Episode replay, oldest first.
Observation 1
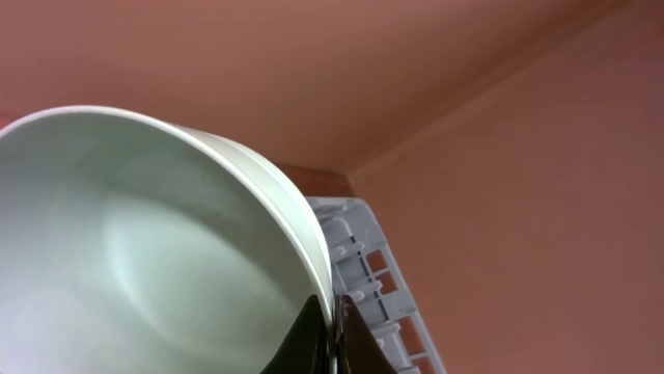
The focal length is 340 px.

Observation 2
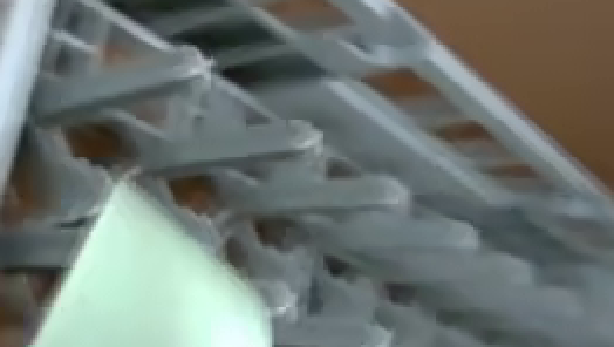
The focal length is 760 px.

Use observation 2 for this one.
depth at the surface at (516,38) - 530 mm.
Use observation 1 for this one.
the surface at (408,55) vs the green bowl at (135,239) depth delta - 284 mm.
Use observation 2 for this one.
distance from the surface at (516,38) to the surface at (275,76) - 249 mm.
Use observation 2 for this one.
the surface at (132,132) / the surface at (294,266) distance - 100 mm.
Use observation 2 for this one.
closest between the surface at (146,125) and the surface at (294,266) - The surface at (146,125).
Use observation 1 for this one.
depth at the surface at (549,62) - 523 mm.
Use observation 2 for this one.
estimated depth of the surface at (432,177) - 412 mm.
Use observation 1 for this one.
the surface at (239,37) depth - 289 mm.
